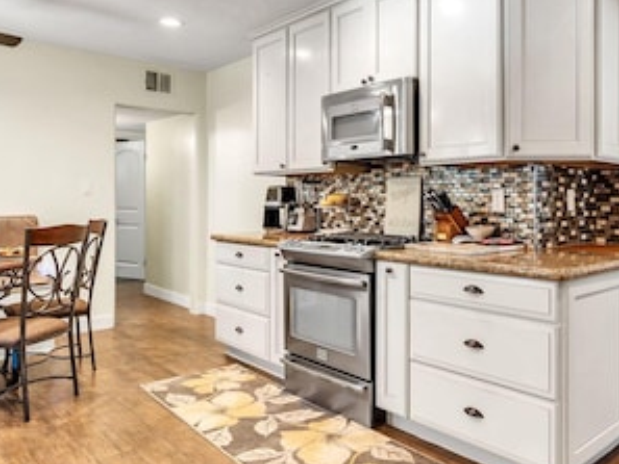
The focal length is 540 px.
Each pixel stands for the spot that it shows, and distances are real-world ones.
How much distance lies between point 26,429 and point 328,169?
86.5 inches

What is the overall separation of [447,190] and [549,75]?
971mm

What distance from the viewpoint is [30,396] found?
3.57 meters

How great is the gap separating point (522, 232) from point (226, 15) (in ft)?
8.47

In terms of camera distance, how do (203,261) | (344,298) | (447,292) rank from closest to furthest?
(447,292) → (344,298) → (203,261)

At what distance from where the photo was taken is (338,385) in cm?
293

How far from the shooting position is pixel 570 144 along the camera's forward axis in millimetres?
2426

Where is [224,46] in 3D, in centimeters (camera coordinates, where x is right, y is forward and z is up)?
(-70, 475, 161)

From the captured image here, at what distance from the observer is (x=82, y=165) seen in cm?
510

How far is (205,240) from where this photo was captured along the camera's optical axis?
582cm

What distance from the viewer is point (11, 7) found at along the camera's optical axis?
155 inches

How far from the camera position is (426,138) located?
290cm

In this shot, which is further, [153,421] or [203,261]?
[203,261]

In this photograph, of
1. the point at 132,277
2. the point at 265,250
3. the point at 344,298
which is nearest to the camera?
the point at 344,298

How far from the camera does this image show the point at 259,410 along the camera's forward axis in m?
3.06

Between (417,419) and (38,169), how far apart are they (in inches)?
153

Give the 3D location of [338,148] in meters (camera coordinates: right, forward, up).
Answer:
(0.20, 3.37, 0.53)

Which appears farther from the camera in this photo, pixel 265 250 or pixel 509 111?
pixel 265 250

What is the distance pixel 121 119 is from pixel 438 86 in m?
5.47

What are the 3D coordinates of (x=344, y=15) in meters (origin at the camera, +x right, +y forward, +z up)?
(0.24, 3.39, 1.39)

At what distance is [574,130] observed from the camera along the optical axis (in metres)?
2.42

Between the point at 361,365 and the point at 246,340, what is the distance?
119 cm

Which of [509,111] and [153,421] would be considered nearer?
[509,111]
